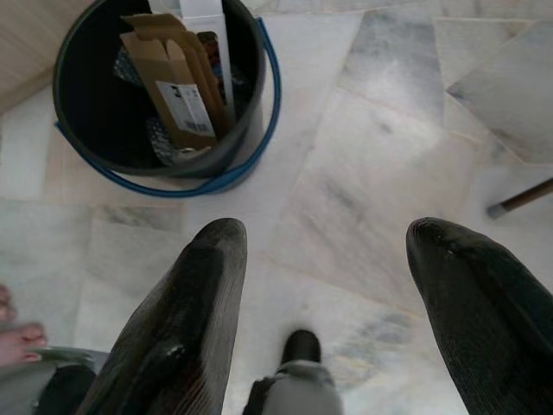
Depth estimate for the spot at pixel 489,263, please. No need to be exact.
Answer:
Approximately 7 cm
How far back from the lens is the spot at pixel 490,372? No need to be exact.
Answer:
Approximately 6 cm
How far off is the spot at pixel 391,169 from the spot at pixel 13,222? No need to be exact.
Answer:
Approximately 79 cm
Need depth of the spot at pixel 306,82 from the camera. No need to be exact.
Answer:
Approximately 75 cm
